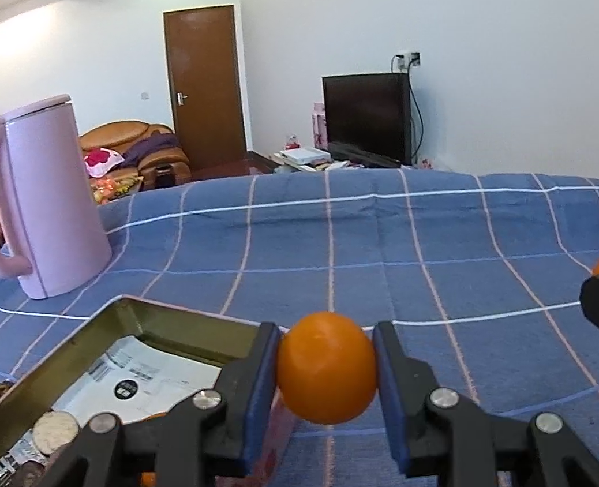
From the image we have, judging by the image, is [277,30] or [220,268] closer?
[220,268]

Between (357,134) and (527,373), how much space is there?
1.819 m

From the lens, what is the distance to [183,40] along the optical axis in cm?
353.9

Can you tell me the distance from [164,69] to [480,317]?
430.9 cm

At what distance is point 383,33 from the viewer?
1614 millimetres

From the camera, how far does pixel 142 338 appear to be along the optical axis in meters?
0.255

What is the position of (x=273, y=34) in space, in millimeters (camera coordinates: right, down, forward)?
(-274, -1961, 2910)

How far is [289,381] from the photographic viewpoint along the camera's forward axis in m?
0.102

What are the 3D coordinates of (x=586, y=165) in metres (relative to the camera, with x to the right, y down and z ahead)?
(0.938, -0.261, 0.859)

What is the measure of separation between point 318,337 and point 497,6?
1.458m

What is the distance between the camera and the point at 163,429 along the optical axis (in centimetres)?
6.7

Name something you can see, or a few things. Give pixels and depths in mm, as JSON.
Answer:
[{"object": "open metal tin", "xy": [47, 367], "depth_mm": 174}, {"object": "tall pink kettle", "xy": [27, 206], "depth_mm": 292}]

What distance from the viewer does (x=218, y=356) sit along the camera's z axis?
230 millimetres

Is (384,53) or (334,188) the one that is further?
(384,53)

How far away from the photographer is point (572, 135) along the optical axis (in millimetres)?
878

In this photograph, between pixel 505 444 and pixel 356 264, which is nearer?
pixel 505 444

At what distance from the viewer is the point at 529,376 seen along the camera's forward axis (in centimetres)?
18.2

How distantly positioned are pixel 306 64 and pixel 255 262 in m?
2.572
